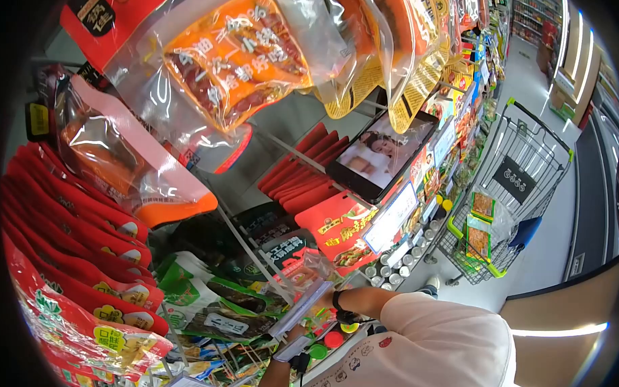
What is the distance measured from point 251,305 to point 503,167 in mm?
1223

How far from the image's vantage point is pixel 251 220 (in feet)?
1.052

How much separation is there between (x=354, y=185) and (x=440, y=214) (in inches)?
44.81

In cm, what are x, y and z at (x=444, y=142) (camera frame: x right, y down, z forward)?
(18.4, -7.0, 23.6)

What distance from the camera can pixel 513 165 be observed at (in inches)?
25.25

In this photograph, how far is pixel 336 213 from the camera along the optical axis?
0.949 ft

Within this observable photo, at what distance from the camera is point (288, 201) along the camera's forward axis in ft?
0.972

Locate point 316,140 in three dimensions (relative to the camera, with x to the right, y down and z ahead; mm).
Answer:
(12, -87, 335)

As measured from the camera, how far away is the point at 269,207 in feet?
1.064

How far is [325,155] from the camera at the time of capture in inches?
12.22

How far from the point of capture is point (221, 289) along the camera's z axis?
1.012 ft

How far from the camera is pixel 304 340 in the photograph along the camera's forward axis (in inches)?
13.20

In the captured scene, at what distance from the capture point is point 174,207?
0.345 feet

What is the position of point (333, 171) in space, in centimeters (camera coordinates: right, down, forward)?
(2.7, -2.6, 23.9)
